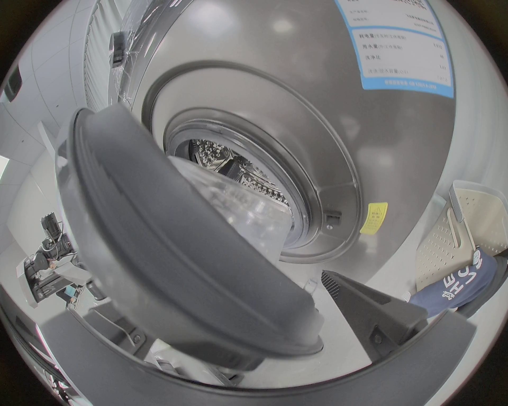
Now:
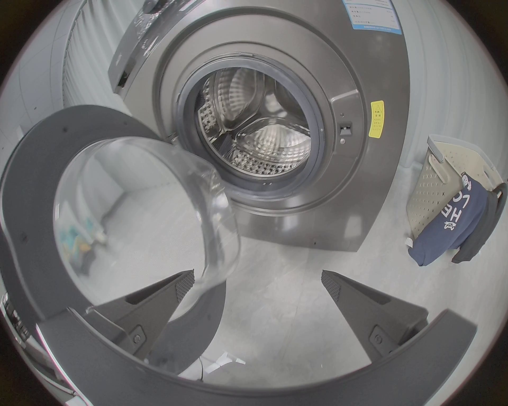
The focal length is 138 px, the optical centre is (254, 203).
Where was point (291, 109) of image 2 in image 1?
hidden
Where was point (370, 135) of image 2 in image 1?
[362, 231]
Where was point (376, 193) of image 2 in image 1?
[367, 268]
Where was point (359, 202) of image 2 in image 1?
[349, 269]
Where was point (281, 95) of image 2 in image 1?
hidden
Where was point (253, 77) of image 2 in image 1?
hidden
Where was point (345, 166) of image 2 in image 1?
[332, 244]
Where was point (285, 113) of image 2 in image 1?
hidden
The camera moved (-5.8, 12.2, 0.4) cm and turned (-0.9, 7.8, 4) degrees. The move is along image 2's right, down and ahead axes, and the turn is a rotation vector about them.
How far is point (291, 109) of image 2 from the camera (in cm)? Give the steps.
In image 1: hidden, so can't triangulate
Depth ~ 41.3 cm
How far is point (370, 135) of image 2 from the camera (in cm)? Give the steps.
In image 1: (362, 231)
Lens distortion: too large to triangulate
Depth ~ 15.3 cm
